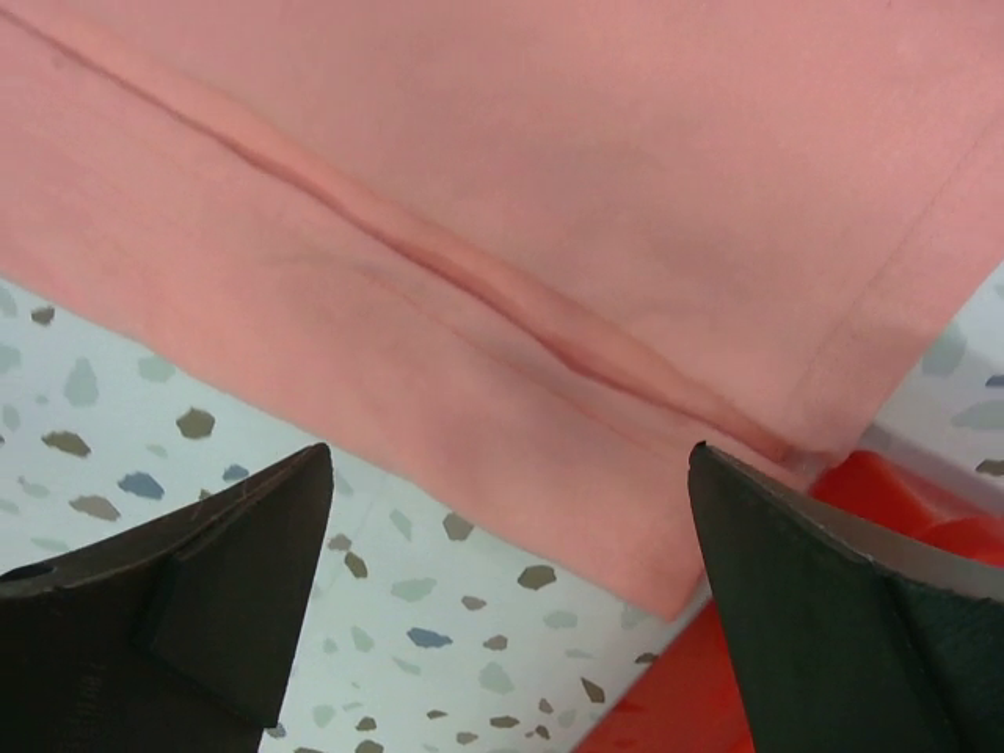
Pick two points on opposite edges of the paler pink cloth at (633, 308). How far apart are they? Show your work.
Actual span ≈ 29.2 cm
Opposite edges: (71, 308), (956, 308)
Span in the image = 956 - 71 = 885 px
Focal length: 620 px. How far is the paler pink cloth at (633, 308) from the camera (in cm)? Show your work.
Distance from the camera = focal length × actual span / span in the image = 620 × 29.2 / 885 = 20.5 cm
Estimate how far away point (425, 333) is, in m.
0.206
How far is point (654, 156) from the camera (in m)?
0.178
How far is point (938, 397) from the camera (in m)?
0.203
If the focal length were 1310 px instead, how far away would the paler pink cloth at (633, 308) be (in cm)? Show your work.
Distance from the camera = focal length × actual span / span in the image = 1310 × 29.2 / 885 = 43.2 cm
